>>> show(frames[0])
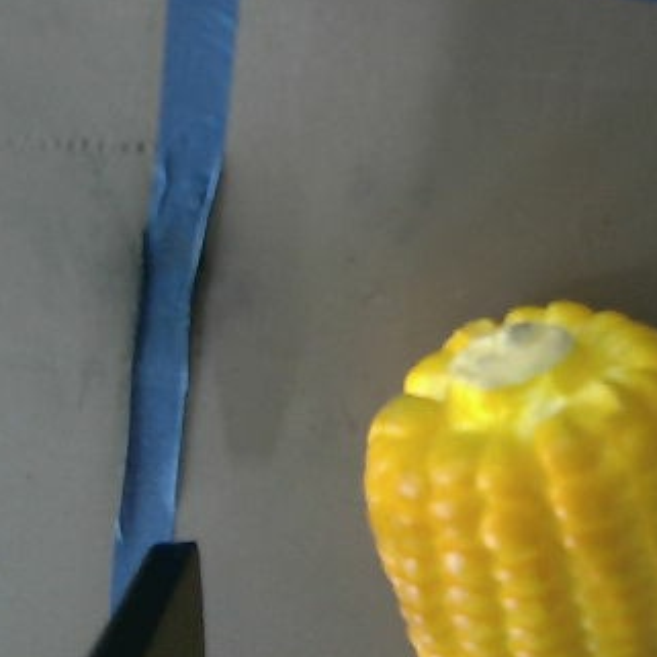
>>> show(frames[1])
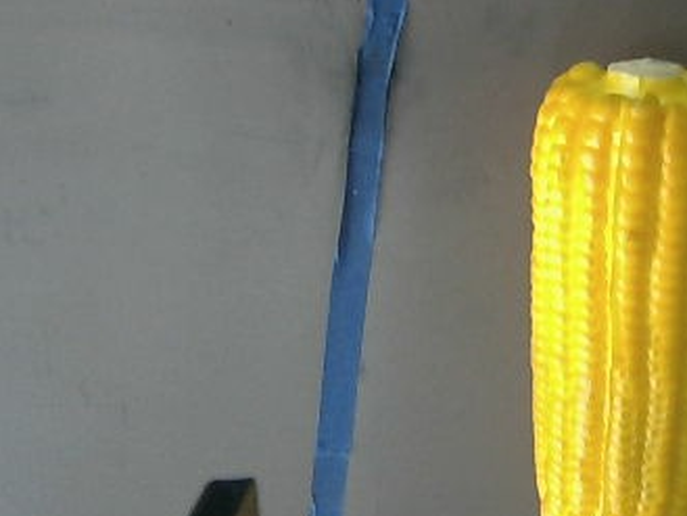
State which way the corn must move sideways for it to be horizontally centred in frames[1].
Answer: left
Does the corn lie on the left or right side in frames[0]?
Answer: right
